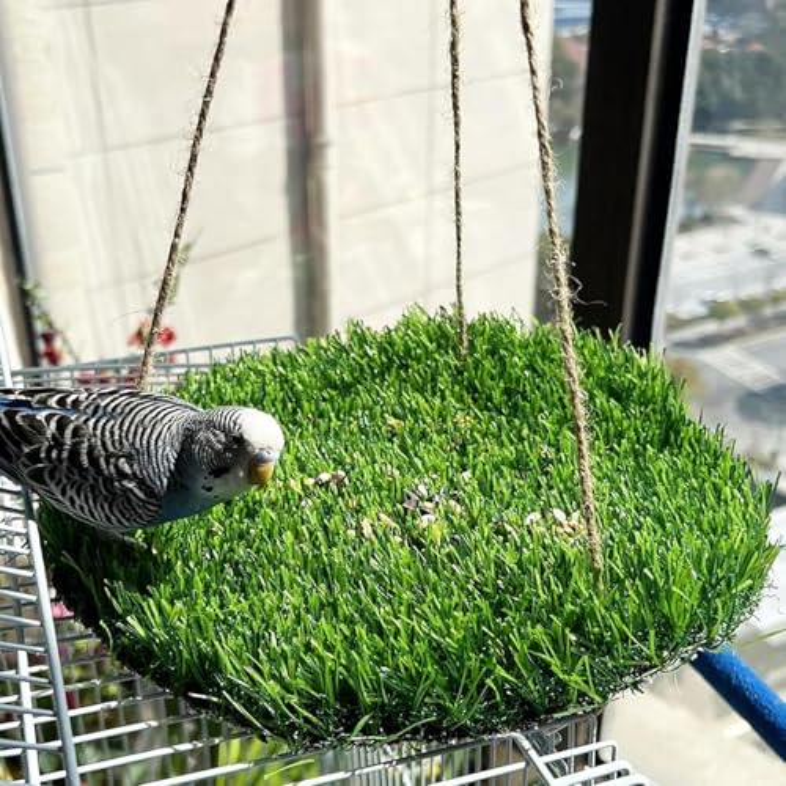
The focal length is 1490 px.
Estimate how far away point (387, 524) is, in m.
0.53
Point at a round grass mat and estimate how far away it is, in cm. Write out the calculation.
Pixel: (433, 538)
Edge pixels: (68, 595), (766, 494)
Size in pixels = sqrt((766 - 68)^2 + (595 - 494)^2) = 705 px
Actual size ≈ 24.0 cm
Distance from the camera = focal length * actual size / size in pixels = 1490 * 24.0 / 705 = 50.7 cm
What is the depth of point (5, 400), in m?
0.52
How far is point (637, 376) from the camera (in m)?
0.61
